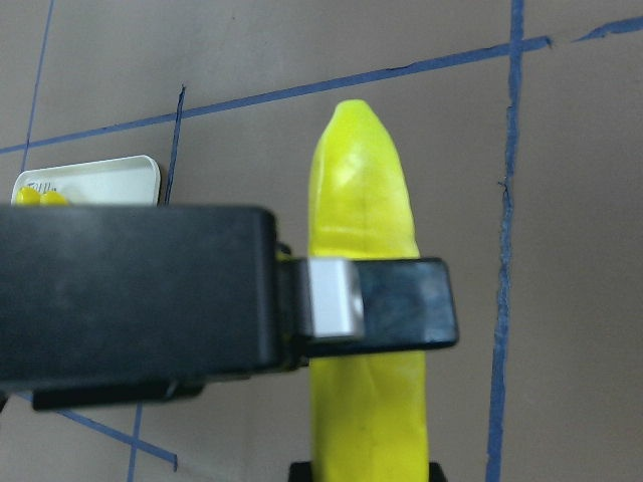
The surface at [24, 92] is how far from the surface at [418, 29]? No need to be exact. Answer: around 0.76 metres
Find out if the surface at [397, 44] is farther than 0.3 metres from the camera Answer: yes
How much distance separates the camera from the surface at [250, 459]? No need to be exact. Answer: around 0.45 metres
is the surface at [418, 29] closer than 0.3 metres to the camera Answer: no
distance from the surface at [397, 44] to the surface at [13, 318]? No need to be exact. Answer: around 0.42 metres
how far the surface at [507, 377] from the surface at [319, 27]
No need to be exact. Answer: around 0.37 metres
Is the surface at [13, 318] farther from the camera than the surface at [319, 27], or is it the other way around? Answer: the surface at [319, 27]
For the surface at [507, 377] and the surface at [24, 92], which is farther from the camera? Answer: the surface at [24, 92]
